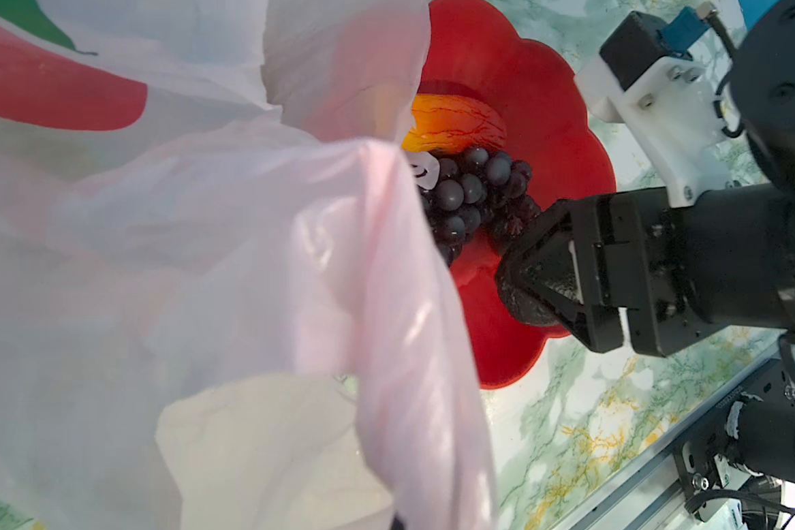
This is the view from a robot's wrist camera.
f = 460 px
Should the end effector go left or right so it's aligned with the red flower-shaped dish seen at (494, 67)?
right
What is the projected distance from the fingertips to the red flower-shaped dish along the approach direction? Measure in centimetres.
30.9
